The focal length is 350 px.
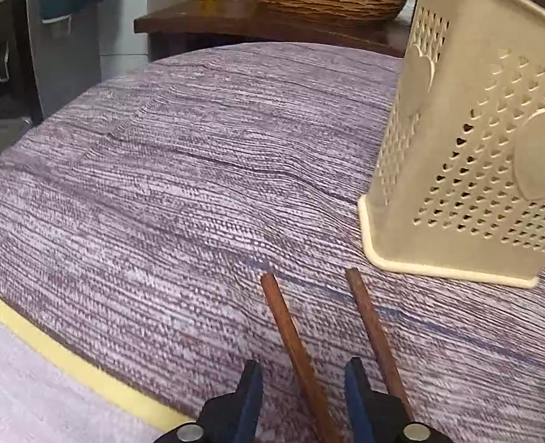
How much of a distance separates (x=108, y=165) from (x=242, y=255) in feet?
0.429

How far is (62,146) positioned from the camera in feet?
0.823

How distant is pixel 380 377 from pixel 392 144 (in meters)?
0.116

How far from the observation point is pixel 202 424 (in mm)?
78

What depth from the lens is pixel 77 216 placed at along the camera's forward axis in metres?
0.192

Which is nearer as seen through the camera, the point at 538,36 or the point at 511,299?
the point at 538,36

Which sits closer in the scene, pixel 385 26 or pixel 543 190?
pixel 543 190

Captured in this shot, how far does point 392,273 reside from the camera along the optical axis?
0.181 meters

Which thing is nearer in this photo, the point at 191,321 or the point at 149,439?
the point at 149,439

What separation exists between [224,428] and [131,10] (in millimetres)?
929

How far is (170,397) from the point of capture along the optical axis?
0.125 meters

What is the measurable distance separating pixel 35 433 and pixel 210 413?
9.9 centimetres

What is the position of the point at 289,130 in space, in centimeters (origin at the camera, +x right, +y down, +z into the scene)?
(1.3, -7.6, 27.8)

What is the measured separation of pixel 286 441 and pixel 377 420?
0.060m

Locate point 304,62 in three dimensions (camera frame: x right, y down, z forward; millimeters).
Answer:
(37, -209, 415)

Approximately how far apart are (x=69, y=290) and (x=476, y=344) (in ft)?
0.722

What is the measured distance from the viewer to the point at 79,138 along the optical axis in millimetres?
256

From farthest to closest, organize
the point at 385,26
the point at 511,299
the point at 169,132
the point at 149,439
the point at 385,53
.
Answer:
the point at 385,26
the point at 385,53
the point at 169,132
the point at 511,299
the point at 149,439

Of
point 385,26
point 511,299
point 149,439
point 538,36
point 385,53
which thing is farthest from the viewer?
point 385,26

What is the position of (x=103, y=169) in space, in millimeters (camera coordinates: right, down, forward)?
(-122, -42, 228)

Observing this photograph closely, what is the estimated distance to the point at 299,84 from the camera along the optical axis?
355mm

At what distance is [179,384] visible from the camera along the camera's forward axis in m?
0.130

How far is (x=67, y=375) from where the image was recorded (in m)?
0.126
